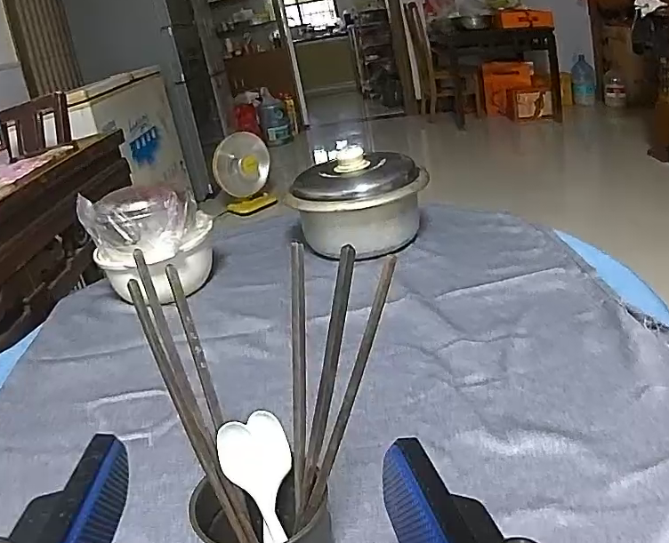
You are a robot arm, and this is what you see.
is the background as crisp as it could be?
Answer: no, the stuff at the back looks a bit soft and lacks fine detail.
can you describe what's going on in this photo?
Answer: a table draped in cloth sits in a home, with a lidded pot, a white container with clear plastic on it, and a holder of long thin sticks and a white spoon-like utensil. two blue and black gripper fingers poke in at the bottom. behind it there's a tiled floor, some wooden furniture and a doorway to another room.
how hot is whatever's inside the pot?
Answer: can't tell that from a photo, especially with the lid on.
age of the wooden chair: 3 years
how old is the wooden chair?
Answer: 3 years
More than 800 mm between the camera and the grey cloth at pixel (464, 387)? (yes/no)
Answer: no
1000 mm — is the lidded metal pot at pixel (359, 209) closer than that to the camera? (yes/no)
Answer: yes
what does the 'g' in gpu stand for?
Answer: graphics
